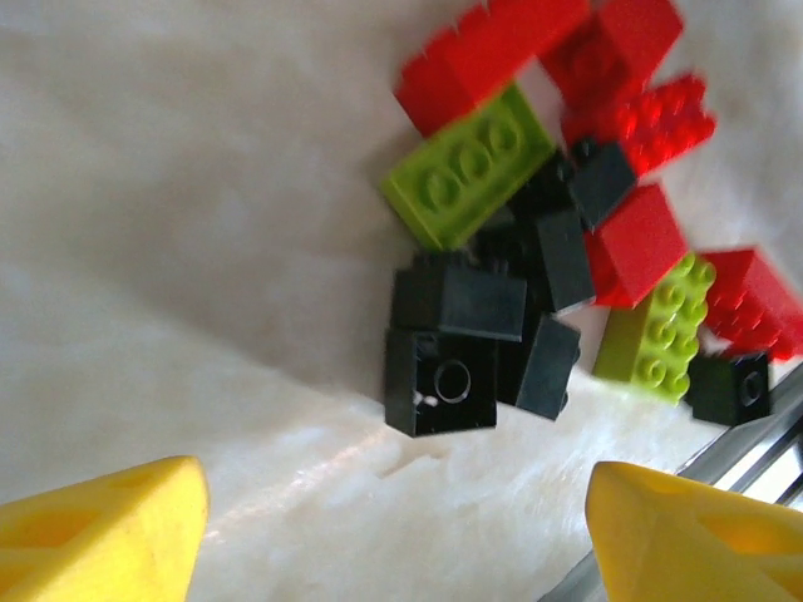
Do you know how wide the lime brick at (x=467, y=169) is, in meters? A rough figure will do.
0.03 m

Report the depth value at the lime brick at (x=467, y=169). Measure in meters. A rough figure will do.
0.17 m

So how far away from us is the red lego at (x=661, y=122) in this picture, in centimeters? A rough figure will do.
19 cm

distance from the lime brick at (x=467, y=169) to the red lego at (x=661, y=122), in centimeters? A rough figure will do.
9 cm

